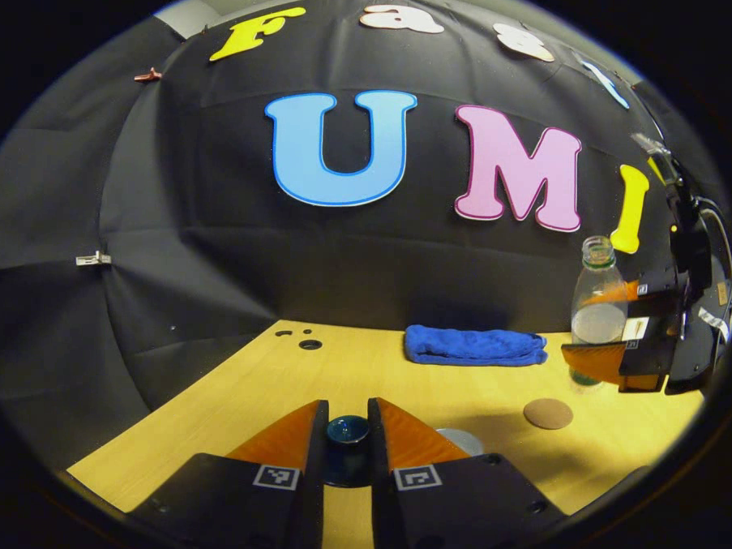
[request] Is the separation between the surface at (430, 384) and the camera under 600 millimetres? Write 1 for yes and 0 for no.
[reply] 1
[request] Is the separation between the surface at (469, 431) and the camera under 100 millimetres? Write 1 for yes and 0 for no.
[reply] 0
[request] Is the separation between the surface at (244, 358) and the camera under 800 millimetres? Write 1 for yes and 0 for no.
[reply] 1
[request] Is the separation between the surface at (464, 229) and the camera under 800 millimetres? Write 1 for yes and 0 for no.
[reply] 1
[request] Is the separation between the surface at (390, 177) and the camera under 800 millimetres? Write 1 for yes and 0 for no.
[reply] 1
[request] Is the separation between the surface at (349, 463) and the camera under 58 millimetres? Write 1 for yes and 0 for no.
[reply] 0
